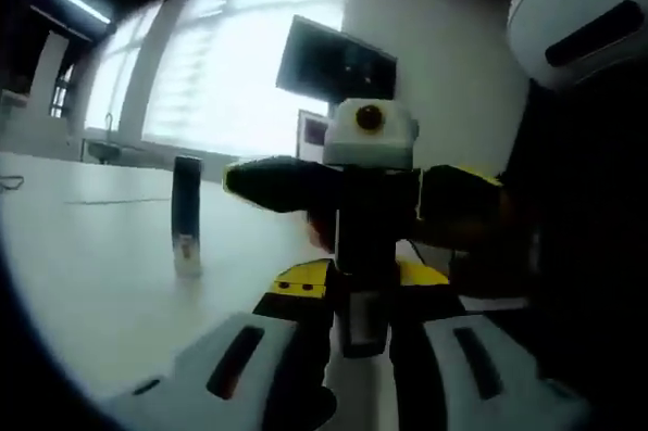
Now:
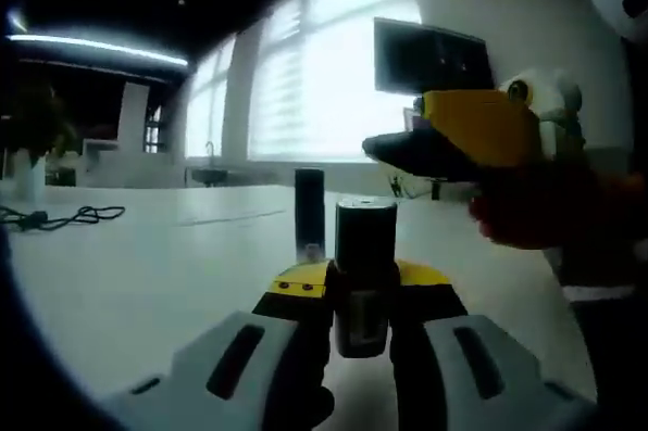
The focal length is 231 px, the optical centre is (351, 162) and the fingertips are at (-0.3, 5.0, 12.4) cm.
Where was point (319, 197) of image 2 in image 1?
[194, 188]
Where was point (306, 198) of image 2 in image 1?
[179, 188]
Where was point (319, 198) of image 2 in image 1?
[194, 189]
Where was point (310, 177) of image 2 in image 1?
[186, 167]
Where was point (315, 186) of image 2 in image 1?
[191, 177]
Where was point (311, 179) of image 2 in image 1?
[187, 169]
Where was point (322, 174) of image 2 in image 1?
[199, 165]
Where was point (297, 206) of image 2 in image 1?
[173, 195]
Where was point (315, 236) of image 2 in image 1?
[188, 227]
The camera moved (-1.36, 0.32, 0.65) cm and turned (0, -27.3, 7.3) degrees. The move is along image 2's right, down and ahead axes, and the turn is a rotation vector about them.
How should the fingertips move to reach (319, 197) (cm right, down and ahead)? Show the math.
Same point in image 1: (194, 188)
Lens distortion: too large to triangulate
Estimated depth ≈ 22.2 cm
Right of the camera = (x − centre x) × depth / focal length = (319 − 351) × 22.2 / 231 = -3.1 cm
Down from the camera = (y − centre y) × depth / focal length = (197 − 162) × 22.2 / 231 = 3.4 cm
Offset = (right, down, depth) − fingertips = (-3.1, 3.4, 22.2) − (-0.3, 5.0, 12.4) = (-2.8, -1.6, 9.8) cm
Between the fingers? no
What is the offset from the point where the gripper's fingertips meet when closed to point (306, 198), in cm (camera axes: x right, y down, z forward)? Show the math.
Same point in image 1: (179, 188)
Lens distortion: too large to triangulate
Estimated depth ≈ 21.8 cm
Right of the camera ≈ -4.4 cm
Down from the camera ≈ 3.5 cm
Offset = (right, down, depth) − fingertips = (-4.4, 3.5, 21.8) − (-0.3, 5.0, 12.4) = (-4.1, -1.5, 9.4) cm
Between the fingers? no
